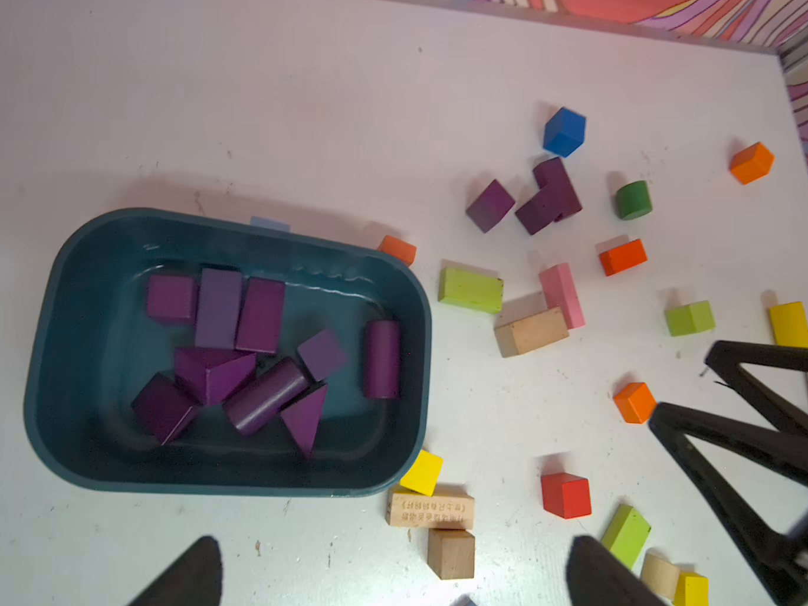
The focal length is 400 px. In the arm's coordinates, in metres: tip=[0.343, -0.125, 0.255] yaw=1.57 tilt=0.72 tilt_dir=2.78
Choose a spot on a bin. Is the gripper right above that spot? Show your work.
Bin: at (230, 487)
Going straight down, the gripper lands at: (308, 466)
Offset right in the image: about -0.051 m
Offset up in the image: about -0.006 m
Image right, in the arm's axes = (cos(yaw), sin(yaw)) = (cos(1.57), sin(1.57)) = (0.001, 1.000)
Image up, in the arm's axes = (-sin(yaw), cos(yaw)) = (-1.000, 0.001)
Move = offset right * image right + offset up * image up = -0.051 * (0.001, 1.000) + (-0.006) * (-1.000, 0.001) = (0.006, -0.051) m
New position = tip + move = (0.343, -0.125) + (0.006, -0.051) = (0.349, -0.176) m
Length of the move = sqrt(0.006^2 + (-0.051)^2) = 0.051 m
Lined up (within 0.02 m)? 0.051 >= 0.02, so no
